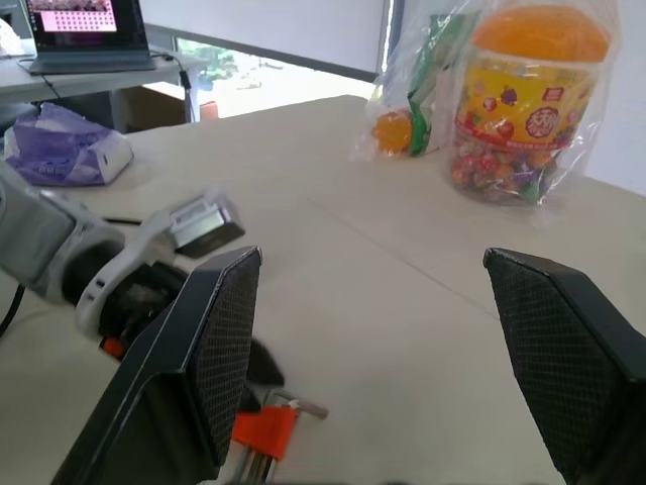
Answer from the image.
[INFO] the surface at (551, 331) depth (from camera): 0.072 meters
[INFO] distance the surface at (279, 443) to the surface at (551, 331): 0.204 meters
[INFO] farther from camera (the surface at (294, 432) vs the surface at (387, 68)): the surface at (387, 68)
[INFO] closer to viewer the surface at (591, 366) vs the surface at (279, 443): the surface at (591, 366)
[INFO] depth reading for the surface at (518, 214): 0.512 meters
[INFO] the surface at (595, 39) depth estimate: 0.437 meters
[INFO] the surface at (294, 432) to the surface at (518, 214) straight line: 0.410 meters
